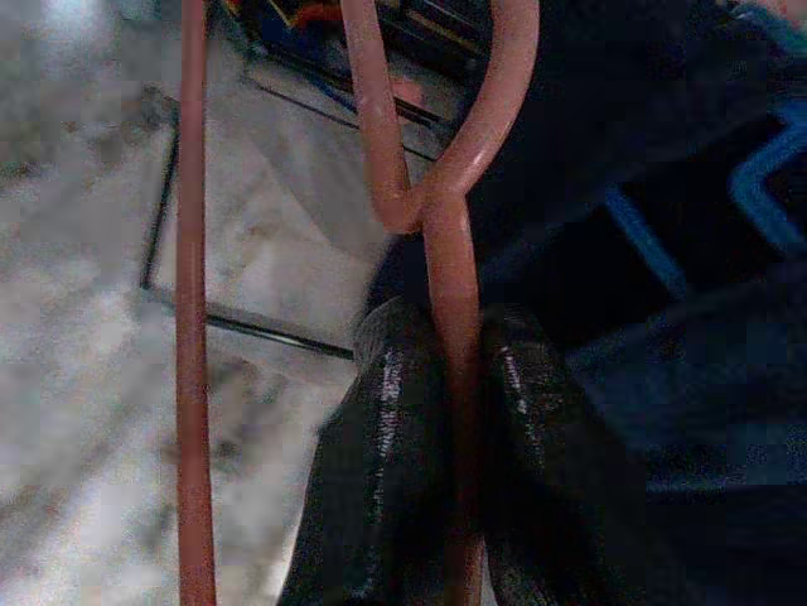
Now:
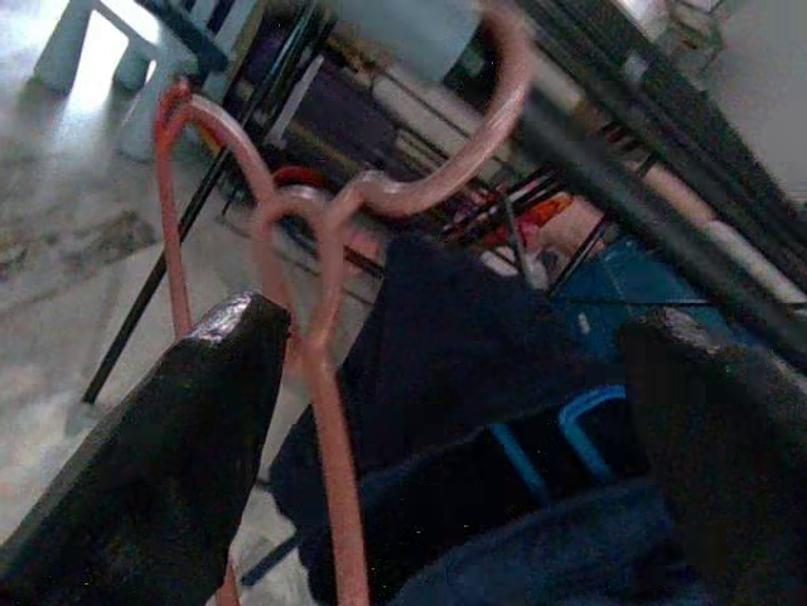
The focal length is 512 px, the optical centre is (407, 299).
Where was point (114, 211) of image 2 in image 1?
[131, 86]
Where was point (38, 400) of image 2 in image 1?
[100, 292]
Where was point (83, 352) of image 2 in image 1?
[132, 239]
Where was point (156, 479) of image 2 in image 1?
on the gripper
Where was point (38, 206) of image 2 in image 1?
[49, 90]
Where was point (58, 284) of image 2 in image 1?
[90, 174]
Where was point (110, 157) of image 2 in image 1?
[112, 24]
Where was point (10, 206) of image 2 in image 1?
[21, 93]
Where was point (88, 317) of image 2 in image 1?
[129, 202]
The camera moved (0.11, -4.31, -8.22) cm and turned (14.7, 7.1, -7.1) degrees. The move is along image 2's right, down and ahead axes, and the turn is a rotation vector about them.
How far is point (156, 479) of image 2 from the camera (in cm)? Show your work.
Same point in image 1: it moves with the camera, so can't triangulate
Estimated depth ≈ 5.8 cm
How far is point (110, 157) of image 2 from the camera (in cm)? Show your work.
Same point in image 1: (112, 24)
Lens distortion: small
With the camera's turn undone = (112, 24) rotated by (-14.7, -7.1, 7.1) degrees = (87, 126)
Disparity in y = 126 - 157 = -31 px
Pixels from centre = 126 - 299 = -173 px
Depth = (focal length · move down - pixels from centre · move ahead) / disparity = (512 · (-4.31) - (-173) · (-8.22)) / (-31) = (-2206.72 - 1422.06) / (-31) = -3628.78 / (-31) = 117.1 cm
